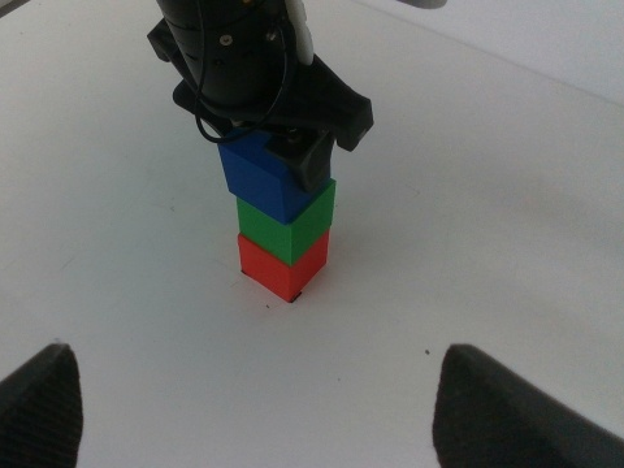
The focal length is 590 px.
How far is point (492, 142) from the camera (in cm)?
54.7
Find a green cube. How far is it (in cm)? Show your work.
Location: (285, 239)
Endpoints: (245, 236), (332, 217)
Size in the image = sqrt((332 - 245)^2 + (236 - 217)^2) = 89 px
Physical size ≈ 6.4 cm
Depth = focal length * physical size / size in the image = 590 * 6.4 / 89 = 42.4 cm
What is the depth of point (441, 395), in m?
0.115
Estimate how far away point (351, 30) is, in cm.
65.9
